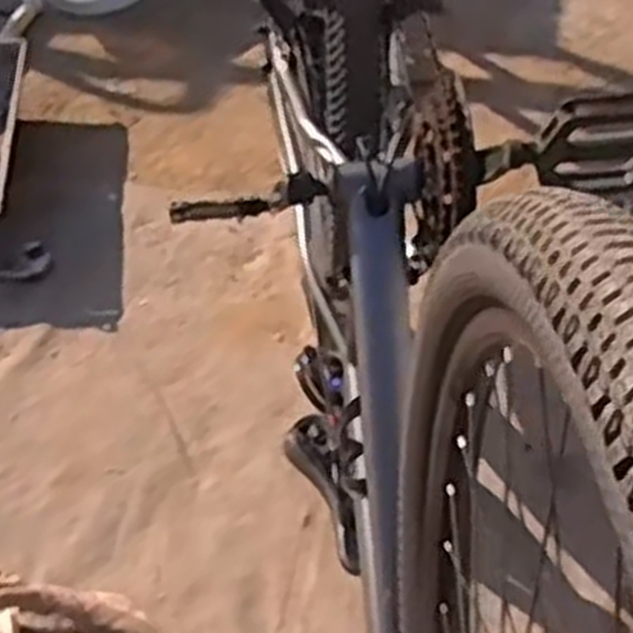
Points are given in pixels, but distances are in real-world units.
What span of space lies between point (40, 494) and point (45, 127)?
2.519 ft

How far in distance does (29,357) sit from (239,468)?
14.84 inches

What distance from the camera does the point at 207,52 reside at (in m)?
2.17

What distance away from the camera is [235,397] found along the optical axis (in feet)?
5.17

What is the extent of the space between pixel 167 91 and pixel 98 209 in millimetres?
315

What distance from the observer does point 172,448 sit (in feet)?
4.91

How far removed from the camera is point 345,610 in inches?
52.29

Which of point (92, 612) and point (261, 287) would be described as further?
point (261, 287)

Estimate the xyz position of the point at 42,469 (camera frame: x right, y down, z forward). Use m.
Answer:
(-0.379, 0.212, 1.461)

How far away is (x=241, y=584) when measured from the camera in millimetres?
1350

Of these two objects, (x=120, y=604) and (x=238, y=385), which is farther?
(x=238, y=385)

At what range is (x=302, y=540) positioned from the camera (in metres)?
1.39

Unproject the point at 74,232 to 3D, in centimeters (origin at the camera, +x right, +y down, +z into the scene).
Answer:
(-40.0, -14.0, 177.6)

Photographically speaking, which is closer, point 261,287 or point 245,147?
point 261,287

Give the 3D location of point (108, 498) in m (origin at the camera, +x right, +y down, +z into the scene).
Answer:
(-0.281, 0.247, 1.434)

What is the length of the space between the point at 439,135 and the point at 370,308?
0.503ft

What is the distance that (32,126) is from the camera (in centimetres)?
191.5

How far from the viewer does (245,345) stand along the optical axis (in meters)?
1.63

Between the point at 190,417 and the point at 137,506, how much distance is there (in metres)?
0.17

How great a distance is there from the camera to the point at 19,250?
1753 millimetres

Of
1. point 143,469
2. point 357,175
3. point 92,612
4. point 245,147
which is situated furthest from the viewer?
point 245,147

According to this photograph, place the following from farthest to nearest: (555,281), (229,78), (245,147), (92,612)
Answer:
(229,78) → (245,147) → (92,612) → (555,281)

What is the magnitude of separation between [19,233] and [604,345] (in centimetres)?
157.4
